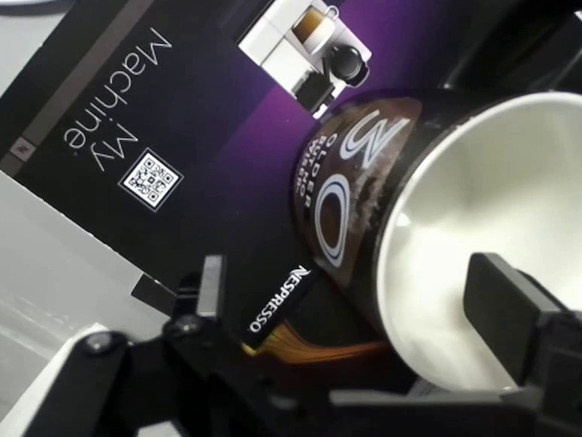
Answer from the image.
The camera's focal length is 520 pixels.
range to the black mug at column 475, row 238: 0.23 m
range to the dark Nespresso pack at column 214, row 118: 0.21 m
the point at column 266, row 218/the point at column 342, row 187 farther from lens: the point at column 266, row 218
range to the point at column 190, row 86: 0.20 m
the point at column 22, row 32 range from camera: 0.18 m
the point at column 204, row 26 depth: 0.20 m
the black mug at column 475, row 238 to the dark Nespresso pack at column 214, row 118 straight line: 0.12 m
